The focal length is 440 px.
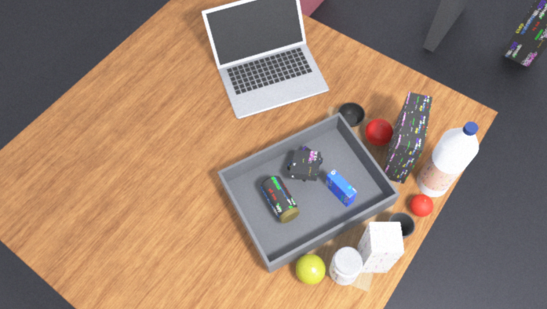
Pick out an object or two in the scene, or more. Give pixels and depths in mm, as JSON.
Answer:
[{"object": "jar", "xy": [279, 199], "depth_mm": 1192}, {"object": "box", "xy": [340, 188], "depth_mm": 1193}, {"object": "laptop", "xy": [263, 52], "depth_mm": 1489}, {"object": "bowl", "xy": [352, 114], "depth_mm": 1385}]

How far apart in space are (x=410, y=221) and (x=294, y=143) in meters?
0.391

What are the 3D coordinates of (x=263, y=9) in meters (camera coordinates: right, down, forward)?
(-0.033, -0.467, 1.420)

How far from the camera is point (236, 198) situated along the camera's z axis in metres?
1.265

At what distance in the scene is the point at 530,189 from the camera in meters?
2.069

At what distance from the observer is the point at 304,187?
50.22 inches

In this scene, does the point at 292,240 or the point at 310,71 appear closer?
the point at 292,240

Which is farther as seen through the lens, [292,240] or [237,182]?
[237,182]

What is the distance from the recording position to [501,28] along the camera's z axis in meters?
2.530

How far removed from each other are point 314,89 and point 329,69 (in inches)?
4.10

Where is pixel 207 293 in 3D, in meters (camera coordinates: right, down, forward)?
(-0.171, 0.361, 1.148)

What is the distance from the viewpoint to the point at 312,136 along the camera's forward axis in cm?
133.0

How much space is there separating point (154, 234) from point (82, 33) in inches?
72.73

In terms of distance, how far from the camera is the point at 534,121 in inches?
88.10

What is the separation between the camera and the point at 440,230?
1.991 m

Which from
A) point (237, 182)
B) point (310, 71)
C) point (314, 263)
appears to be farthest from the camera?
point (310, 71)

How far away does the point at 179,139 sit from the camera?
4.479ft

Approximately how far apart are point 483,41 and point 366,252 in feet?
6.371
